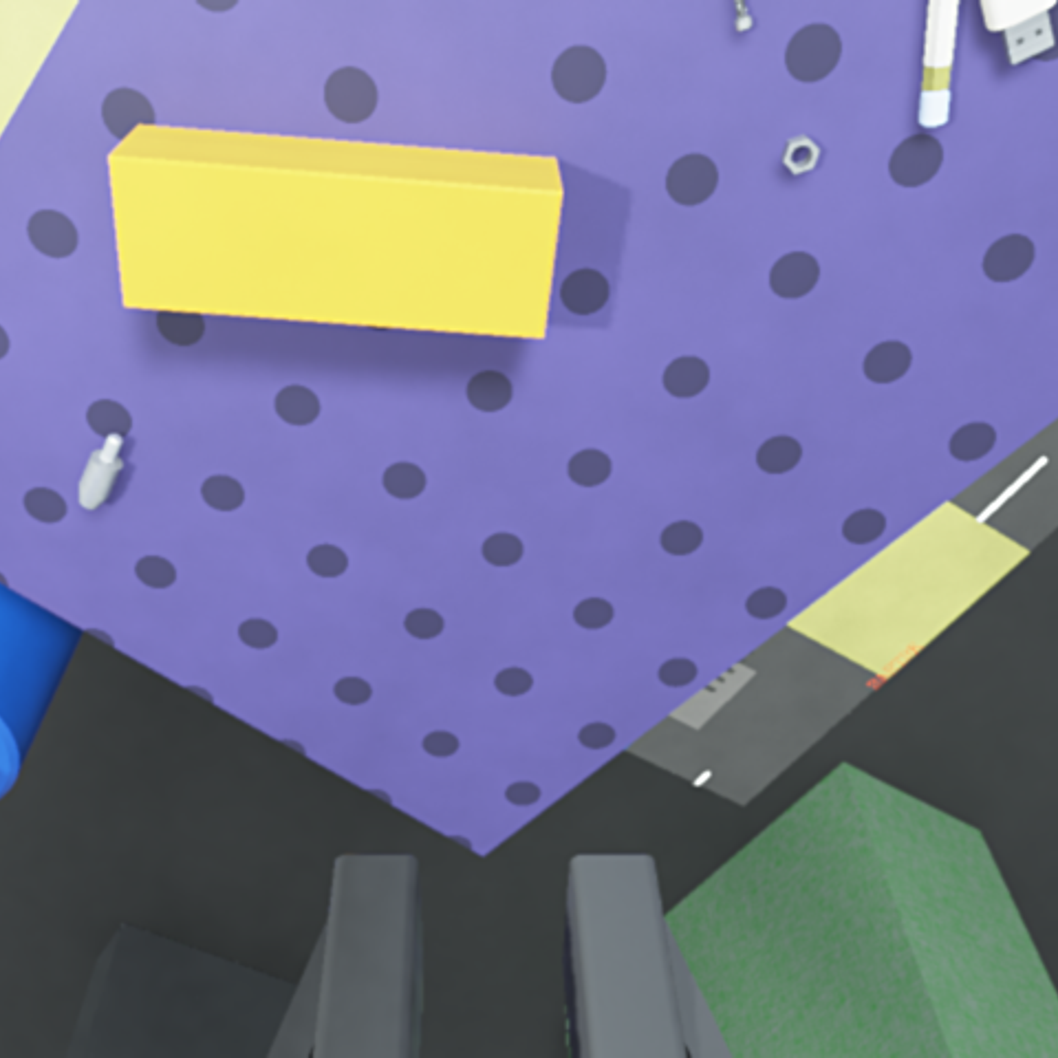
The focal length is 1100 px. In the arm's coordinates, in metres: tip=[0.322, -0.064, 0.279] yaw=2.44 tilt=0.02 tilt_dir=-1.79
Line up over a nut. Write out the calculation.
Nut: pixel (803, 164)
Where the gripper would land: (484, 144)
Error right in the image ≈ 0.101 m
Error up in the image ≈ -0.006 m
Image right, in the arm's axes = (cos(yaw), sin(yaw)) = (cos(2.44), sin(2.44)) = (-0.764, 0.645)
Image up, in the arm's axes = (-sin(yaw), cos(yaw)) = (-0.645, -0.764)
Move = error right × image right + error up × image up = 0.101 × (-0.764, 0.645) + (-0.006) × (-0.645, -0.764) = (-0.073, 0.070) m
Target = tip + move = (0.322, -0.064) + (-0.073, 0.070) = (0.249, 0.006) m
Length of the move = √((-0.073)² + 0.070²) = 0.101 m
Lined up before moving (within 0.02 m)? 0.101 ≥ 0.02, so no
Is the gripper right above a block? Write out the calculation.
Block: pixel (336, 230)
Where the gripper would land: (484, 144)
Error right in the image ≈ -0.045 m
Error up in the image ≈ -0.015 m
Image right, in the arm's axes = (cos(yaw), sin(yaw)) = (cos(2.44), sin(2.44)) = (-0.764, 0.645)
Image up, in the arm's axes = (-sin(yaw), cos(yaw)) = (-0.645, -0.764)
Move = error right × image right + error up × image up = -0.045 × (-0.764, 0.645) + (-0.015) × (-0.645, -0.764) = (0.044, -0.018) m
Target = tip + move = (0.322, -0.064) + (0.044, -0.018) = (0.366, -0.082) m
Length of the move = √(0.044² + (-0.018)²) = 0.048 m
Lined up (within 0.02 m)? 0.048 ≥ 0.02, so no
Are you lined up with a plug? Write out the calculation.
Plug: pixel (100, 472)
Where the gripper would land: (484, 144)
Error right in the image ≈ -0.142 m
Error up in the image ≈ -0.115 m
Image right, in the arm's axes = (cos(yaw), sin(yaw)) = (cos(2.44), sin(2.44)) = (-0.764, 0.645)
Image up, in the arm's axes = (-sin(yaw), cos(yaw)) = (-0.645, -0.764)
Move = error right × image right + error up × image up = -0.142 × (-0.764, 0.645) + (-0.115) × (-0.645, -0.764) = (0.183, -0.004) m
Target = tip + move = (0.322, -0.064) + (0.183, -0.004) = (0.505, -0.068) m
Length of the move = √(0.183² + (-0.004)²) = 0.183 m
Lined up (within 0.02 m)? 0.183 ≥ 0.02, so no
